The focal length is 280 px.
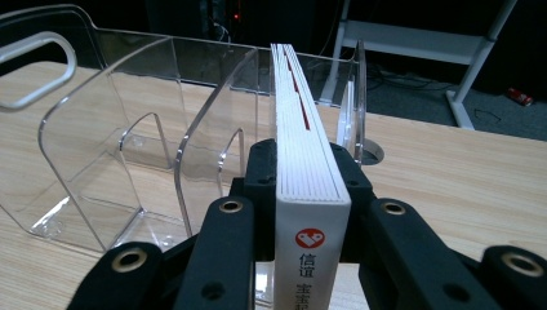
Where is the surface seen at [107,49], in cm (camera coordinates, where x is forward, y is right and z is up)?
(26.0, -15.4, 9.8)

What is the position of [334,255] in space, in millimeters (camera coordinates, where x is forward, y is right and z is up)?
(74, 16, -27)

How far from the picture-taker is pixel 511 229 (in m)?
0.255

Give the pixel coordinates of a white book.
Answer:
(303,129)

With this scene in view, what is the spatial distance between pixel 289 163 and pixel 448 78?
6.901 ft

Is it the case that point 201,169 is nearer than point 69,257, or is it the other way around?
point 201,169

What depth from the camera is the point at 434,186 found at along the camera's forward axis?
11.48 inches

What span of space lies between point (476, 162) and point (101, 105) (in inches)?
14.90

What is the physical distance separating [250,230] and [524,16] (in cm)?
208.3

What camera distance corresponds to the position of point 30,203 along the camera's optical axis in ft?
0.746

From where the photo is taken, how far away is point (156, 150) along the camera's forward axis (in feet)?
1.033

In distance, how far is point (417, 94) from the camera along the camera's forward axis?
1.718 metres

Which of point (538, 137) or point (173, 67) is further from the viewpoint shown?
point (538, 137)

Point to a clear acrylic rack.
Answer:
(97, 149)

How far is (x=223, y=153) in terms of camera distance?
0.199 m

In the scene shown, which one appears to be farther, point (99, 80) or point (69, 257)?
point (69, 257)

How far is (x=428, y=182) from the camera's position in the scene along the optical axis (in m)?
0.295

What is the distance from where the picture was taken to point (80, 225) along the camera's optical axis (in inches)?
9.43

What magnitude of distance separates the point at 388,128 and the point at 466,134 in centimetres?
10.1
